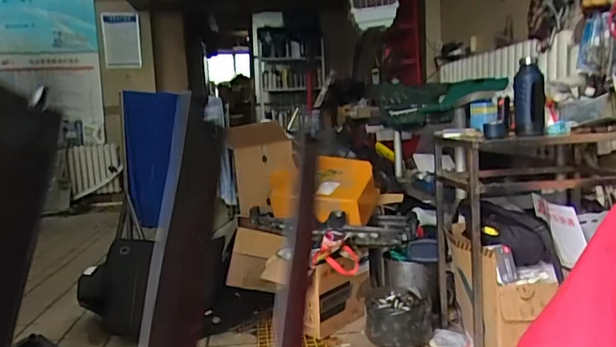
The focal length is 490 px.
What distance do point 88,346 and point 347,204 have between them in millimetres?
1296

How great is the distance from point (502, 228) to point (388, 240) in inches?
24.36

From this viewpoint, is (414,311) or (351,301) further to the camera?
(351,301)

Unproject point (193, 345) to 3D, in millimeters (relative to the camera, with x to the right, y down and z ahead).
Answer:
(-465, 697, 1984)

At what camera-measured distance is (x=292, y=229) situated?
2.406 m

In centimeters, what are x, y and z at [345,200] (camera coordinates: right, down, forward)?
(17.9, 13.0, 233.8)

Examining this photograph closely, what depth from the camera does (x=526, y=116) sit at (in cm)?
170.1

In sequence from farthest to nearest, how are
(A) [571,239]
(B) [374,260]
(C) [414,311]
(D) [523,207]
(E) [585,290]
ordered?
(B) [374,260]
(D) [523,207]
(C) [414,311]
(A) [571,239]
(E) [585,290]

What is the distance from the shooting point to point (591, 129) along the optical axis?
1686mm

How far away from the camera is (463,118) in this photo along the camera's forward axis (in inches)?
81.98

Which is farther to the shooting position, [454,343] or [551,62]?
[551,62]

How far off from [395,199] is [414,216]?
0.612ft

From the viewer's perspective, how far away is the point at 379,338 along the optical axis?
1.966 m

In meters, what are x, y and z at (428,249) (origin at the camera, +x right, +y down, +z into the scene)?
(0.532, 0.332, 2.156)

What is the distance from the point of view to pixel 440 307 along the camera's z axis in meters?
2.233

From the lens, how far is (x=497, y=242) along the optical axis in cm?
165.9

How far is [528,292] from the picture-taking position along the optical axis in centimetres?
163.3

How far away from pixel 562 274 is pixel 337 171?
1105 millimetres

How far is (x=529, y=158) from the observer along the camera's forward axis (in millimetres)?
2470

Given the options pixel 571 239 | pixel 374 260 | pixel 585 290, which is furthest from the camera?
pixel 374 260

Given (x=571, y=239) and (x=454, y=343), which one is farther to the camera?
(x=454, y=343)

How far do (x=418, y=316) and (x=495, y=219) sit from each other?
1.584 ft

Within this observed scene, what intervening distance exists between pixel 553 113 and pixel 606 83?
284 millimetres
